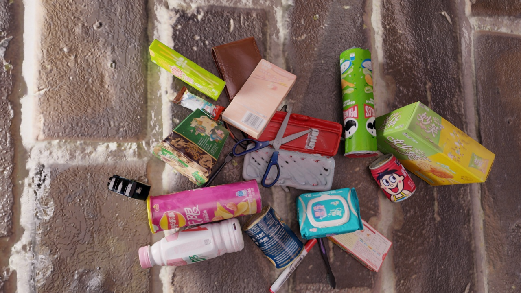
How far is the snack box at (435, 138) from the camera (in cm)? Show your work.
Edge pixels: (383, 115), (483, 182)
Actual span across the line of sight ≈ 26.1 cm
Span in the image = √((483 - 383)² + (182 - 115)²) = 120 px
Focal length ≈ 370 px
Depth = focal length · actual span / span in the image = 370 · 26.1 / 120 = 80.5 cm
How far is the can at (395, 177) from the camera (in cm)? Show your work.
Edge pixels: (378, 157), (407, 198)
Actual span across the line of sight ≈ 11.2 cm
Span in the image = √((407 - 378)² + (198 - 157)²) = 50 px
Depth = focal length · actual span / span in the image = 370 · 11.2 / 50 = 82.9 cm
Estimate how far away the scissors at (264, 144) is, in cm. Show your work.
Edge pixels: (261, 183), (318, 130)
Actual span across the line of sight ≈ 15.8 cm
Span in the image = √((318 - 261)² + (183 - 130)²) = 78 px
Depth = focal length · actual span / span in the image = 370 · 15.8 / 78 = 74.9 cm
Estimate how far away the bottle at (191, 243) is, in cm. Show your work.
Edge pixels: (138, 258), (242, 232)
Actual span across the line of sight ≈ 20.8 cm
Span in the image = √((242 - 138)² + (258 - 232)²) = 107 px
Depth = focal length · actual span / span in the image = 370 · 20.8 / 107 = 71.9 cm
